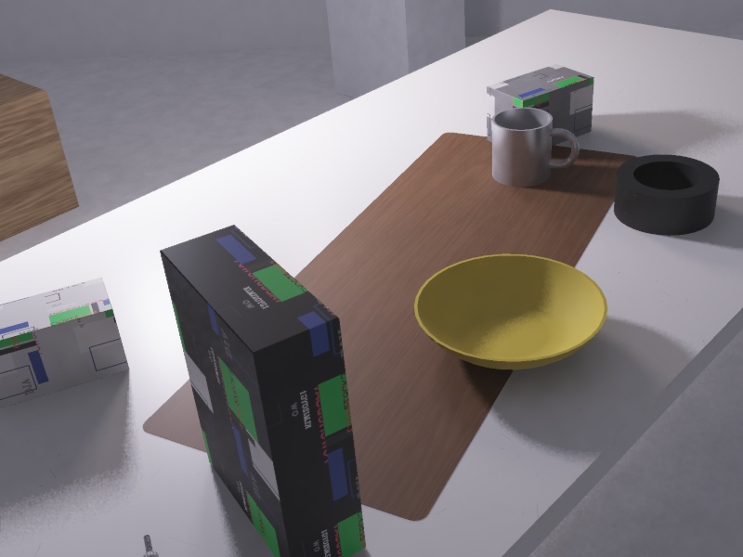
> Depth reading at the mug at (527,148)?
The mug at (527,148) is at a depth of 1133 mm.
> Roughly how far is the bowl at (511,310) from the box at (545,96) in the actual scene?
The estimated distance from the box at (545,96) to the bowl at (511,310) is 409 mm.
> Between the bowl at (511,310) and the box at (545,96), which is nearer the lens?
Comparing the box at (545,96) and the bowl at (511,310), the smaller distance from the camera belongs to the bowl.
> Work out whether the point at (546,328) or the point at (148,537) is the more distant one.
Comparing how far the point at (546,328) and the point at (148,537) are from the camera, the farther is the point at (546,328).
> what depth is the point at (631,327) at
The point at (631,327) lies at roughly 892 mm from the camera.
